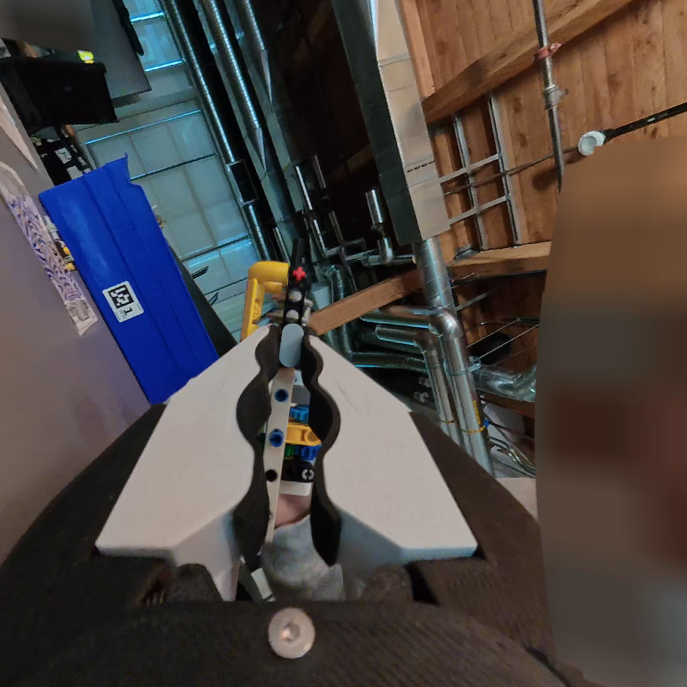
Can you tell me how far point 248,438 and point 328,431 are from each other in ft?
0.078

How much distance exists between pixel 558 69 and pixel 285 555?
10.460ft

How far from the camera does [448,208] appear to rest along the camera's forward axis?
11.961 ft

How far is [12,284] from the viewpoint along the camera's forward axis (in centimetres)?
19.2

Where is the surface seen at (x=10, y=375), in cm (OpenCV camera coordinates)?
(-13.9, 1.4, 14.3)

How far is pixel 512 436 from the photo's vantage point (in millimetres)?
3564

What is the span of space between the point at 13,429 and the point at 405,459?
142 millimetres

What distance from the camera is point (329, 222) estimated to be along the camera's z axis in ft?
16.233

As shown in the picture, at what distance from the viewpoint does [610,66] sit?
2.417m

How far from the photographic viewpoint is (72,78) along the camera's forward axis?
1826 millimetres

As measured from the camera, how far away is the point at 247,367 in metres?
0.106

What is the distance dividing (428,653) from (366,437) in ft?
0.141

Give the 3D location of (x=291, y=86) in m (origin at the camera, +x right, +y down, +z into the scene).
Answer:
(-0.658, -2.967, 4.679)

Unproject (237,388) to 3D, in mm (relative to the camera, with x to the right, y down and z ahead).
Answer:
(-28, 12, 97)

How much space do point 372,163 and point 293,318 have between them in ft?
14.060

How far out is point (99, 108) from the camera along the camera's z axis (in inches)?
80.19

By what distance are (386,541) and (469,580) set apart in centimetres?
1.3

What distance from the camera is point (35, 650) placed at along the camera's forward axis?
0.144ft

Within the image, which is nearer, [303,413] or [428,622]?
[428,622]
